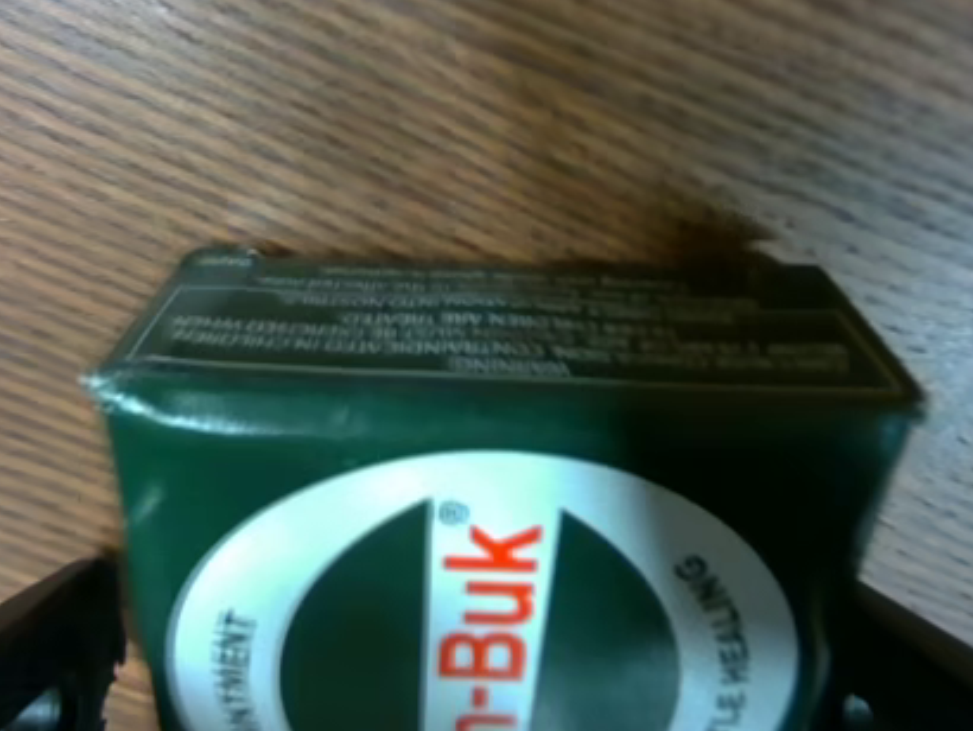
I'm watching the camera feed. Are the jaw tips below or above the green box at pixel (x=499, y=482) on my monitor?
Below.
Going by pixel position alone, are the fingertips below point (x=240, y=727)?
No.
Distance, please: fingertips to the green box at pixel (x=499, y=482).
42 mm.
